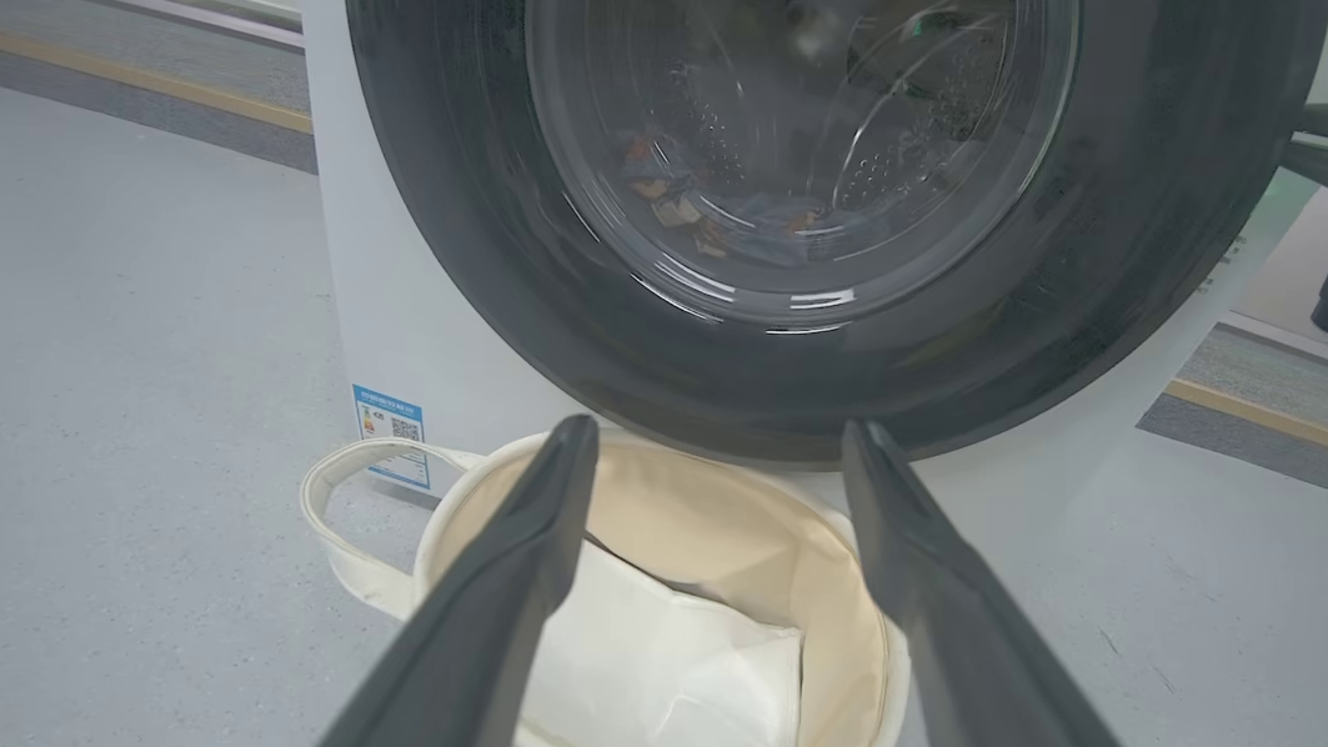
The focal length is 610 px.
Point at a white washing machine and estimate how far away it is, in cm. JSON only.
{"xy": [356, 246], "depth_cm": 45.1}
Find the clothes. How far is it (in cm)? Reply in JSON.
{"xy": [693, 200], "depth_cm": 47.1}
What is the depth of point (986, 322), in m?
0.358
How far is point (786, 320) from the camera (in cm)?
42.5
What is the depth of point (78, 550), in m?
0.502
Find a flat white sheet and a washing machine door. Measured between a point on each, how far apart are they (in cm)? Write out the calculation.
Flat white sheet: at (681, 682), depth ≈ 46.5 cm
Washing machine door: at (1143, 220), depth ≈ 30.1 cm
Offset in the image plane ≈ 40.0 cm
Depth offset = 46.5 − 30.1 = 16.4 cm
Straight-line distance = √(offset in the image plane² + depth offset²) = √(40.0² + 16.4²) = 43.2 cm
